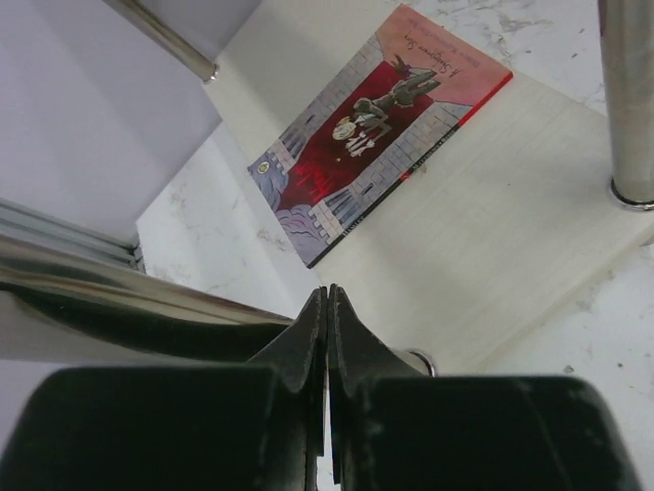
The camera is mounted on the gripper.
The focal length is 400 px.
Now find how far the spot at column 74, row 392 is from the spot at column 184, row 118.
Options: 59.7 cm | 130.5 cm
59.7 cm
Straight-line distance, the spot at column 266, row 389 to the spot at column 593, row 56?
Options: 19.6 cm | 10.2 cm | 37.6 cm
37.6 cm
the spot at column 376, row 97 or the spot at column 184, row 118 nearer to camera
Options: the spot at column 184, row 118 | the spot at column 376, row 97
the spot at column 376, row 97
Find the distance between the spot at column 593, row 56 and the camera.
Options: 21.6 cm | 30.5 cm
30.5 cm
From the camera, how far is the spot at column 74, row 392?
Options: 3.3 cm | 5.9 cm
3.3 cm
what is distance of the spot at column 81, row 230 to the camera
Options: 60.7 cm | 112.3 cm
60.7 cm
So how far away from us is the spot at column 266, row 389 in this picture?
Options: 7.6 cm | 3.5 cm | 11.4 cm | 5.1 cm
3.5 cm
